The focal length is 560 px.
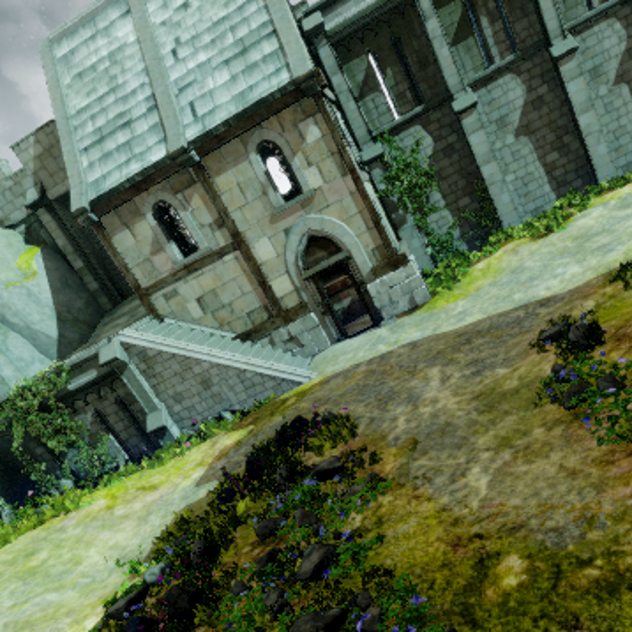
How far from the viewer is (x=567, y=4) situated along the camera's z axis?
67.7 ft

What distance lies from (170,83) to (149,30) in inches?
94.6

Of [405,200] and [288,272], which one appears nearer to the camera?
[288,272]

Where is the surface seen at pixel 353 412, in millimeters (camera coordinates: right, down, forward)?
(900, 2231, 12699)

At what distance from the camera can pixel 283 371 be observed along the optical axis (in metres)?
17.7

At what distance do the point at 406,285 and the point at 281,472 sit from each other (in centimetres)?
956

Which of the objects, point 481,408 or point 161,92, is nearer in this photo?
point 481,408

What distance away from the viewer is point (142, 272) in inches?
804

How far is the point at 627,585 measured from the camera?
4.44 meters

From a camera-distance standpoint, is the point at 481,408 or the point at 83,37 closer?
the point at 481,408

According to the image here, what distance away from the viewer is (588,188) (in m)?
20.4

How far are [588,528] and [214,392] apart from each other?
14044 millimetres

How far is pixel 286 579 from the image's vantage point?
7376 millimetres

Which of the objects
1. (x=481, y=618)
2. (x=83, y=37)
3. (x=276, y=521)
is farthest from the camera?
(x=83, y=37)

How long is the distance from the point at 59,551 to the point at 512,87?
67.4 feet

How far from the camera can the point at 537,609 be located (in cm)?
472

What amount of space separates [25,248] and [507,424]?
22.8 metres

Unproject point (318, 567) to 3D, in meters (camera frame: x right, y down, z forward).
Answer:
(0.03, 3.33, 7.07)

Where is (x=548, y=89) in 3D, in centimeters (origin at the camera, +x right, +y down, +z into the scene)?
(848, -800, 2112)

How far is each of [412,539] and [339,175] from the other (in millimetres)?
13718

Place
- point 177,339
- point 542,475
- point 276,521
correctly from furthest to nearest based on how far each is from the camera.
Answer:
1. point 177,339
2. point 276,521
3. point 542,475

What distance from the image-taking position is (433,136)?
72.8ft

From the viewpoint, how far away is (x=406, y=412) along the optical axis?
11057mm
